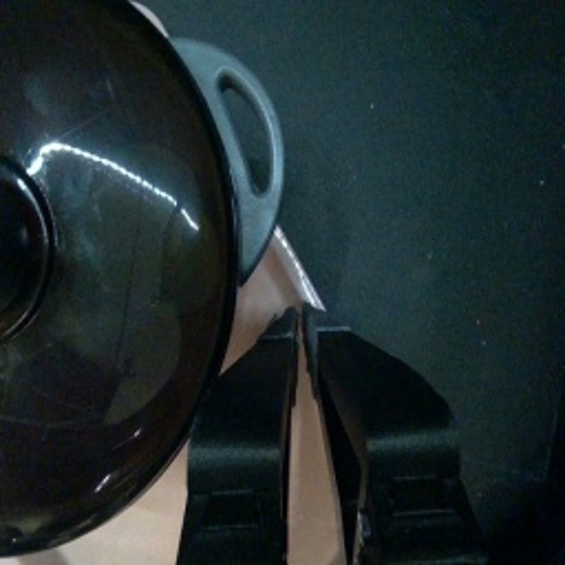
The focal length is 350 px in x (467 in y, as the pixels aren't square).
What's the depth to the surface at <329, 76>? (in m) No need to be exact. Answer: 0.16 meters
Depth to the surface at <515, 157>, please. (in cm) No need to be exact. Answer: 16 centimeters
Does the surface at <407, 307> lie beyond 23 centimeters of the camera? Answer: No
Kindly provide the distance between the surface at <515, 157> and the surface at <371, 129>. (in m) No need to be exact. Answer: 0.07 meters
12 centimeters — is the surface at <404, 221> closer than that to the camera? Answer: No
